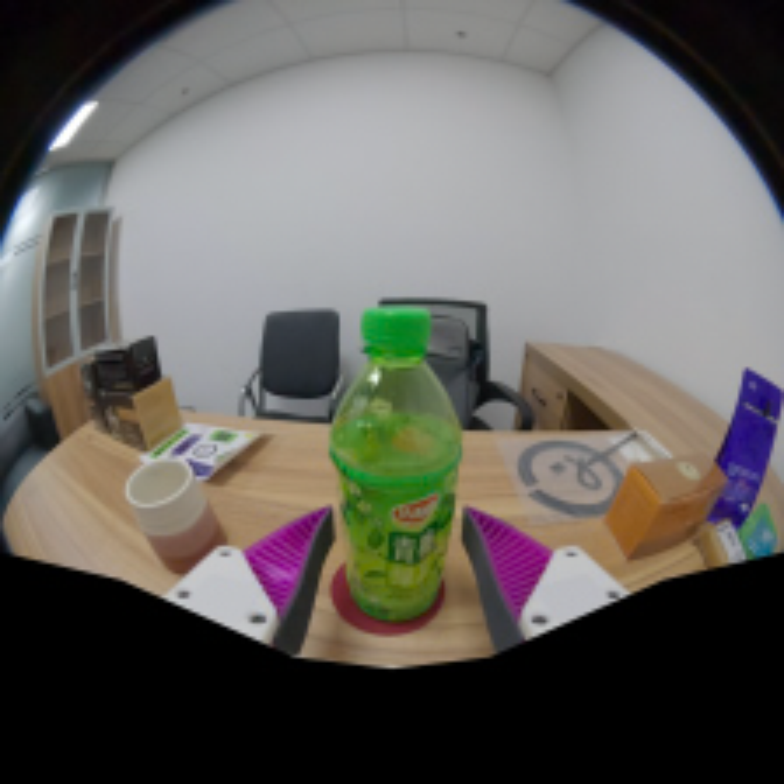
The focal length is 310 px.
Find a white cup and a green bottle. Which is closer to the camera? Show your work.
White cup: at (169, 512), depth ≈ 16.7 cm
Green bottle: at (397, 474), depth ≈ 11.9 cm
Compare the depths: 11.9 < 16.7
Closer: green bottle
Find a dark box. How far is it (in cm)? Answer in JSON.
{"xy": [134, 386], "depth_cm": 32.4}
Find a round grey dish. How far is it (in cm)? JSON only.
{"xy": [572, 463], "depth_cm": 35.0}
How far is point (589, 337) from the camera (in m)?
1.307
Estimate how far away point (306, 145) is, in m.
1.163
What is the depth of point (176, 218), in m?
1.289
